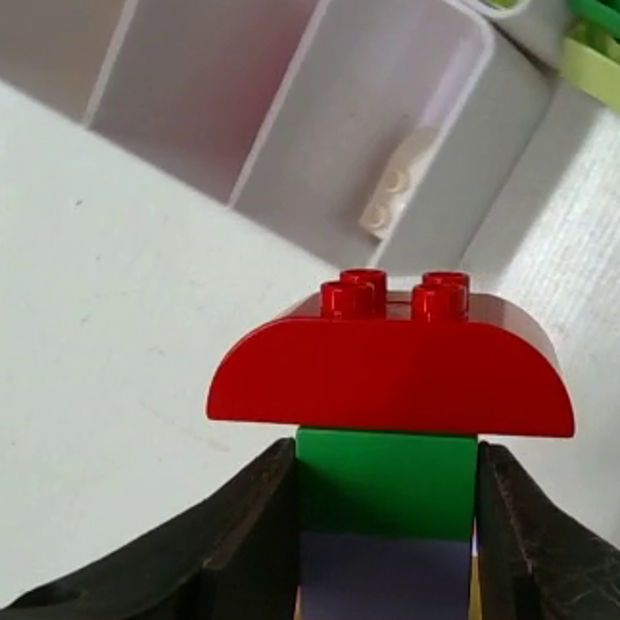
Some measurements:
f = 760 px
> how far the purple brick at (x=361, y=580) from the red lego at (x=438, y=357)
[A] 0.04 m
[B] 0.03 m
[A]
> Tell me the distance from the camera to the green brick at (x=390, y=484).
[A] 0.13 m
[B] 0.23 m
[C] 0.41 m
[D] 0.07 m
[A]
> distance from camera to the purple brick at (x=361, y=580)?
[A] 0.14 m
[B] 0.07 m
[A]
